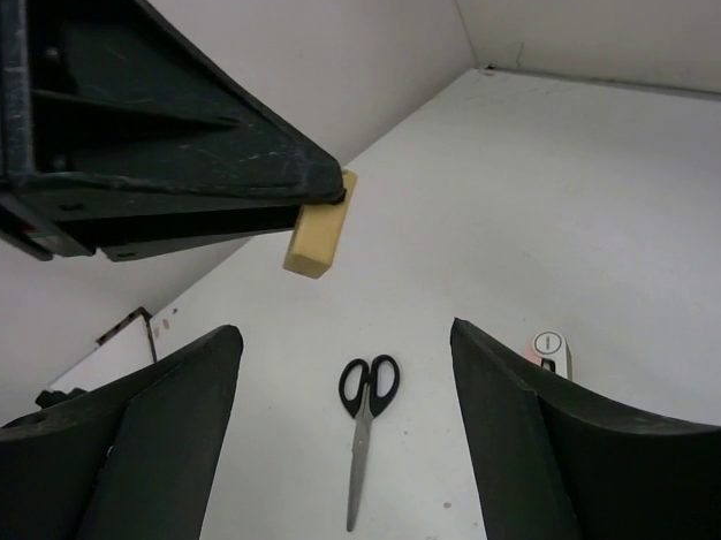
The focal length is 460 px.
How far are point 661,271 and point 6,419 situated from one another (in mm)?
882

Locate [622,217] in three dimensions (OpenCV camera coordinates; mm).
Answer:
(256, -52, 441)

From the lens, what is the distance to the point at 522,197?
1.721 feet

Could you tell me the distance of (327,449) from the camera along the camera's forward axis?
1.370ft

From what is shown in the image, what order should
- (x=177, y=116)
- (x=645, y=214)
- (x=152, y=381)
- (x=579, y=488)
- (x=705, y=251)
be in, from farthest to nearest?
(x=645, y=214)
(x=705, y=251)
(x=177, y=116)
(x=152, y=381)
(x=579, y=488)

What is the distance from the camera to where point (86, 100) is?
0.11 metres

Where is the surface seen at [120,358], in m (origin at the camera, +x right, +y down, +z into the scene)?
(-0.361, 0.133, 0.679)

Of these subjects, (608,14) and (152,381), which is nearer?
(152,381)

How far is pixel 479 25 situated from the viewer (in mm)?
767

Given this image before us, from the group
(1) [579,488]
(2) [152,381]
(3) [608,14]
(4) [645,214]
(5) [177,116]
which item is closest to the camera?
(1) [579,488]

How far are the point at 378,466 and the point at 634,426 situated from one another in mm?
352

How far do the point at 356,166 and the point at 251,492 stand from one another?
51.1cm

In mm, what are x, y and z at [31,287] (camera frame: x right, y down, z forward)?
(-489, 26, 670)

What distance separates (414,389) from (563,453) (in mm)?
363

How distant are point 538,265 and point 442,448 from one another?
0.20m

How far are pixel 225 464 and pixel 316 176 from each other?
16.31 inches

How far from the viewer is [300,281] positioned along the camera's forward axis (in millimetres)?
610

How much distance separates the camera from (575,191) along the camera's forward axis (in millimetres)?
492

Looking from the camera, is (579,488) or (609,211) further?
(609,211)

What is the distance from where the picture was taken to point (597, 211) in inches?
18.10

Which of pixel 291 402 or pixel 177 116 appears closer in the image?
pixel 177 116

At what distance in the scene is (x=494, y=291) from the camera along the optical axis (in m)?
0.45

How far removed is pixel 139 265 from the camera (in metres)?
0.73
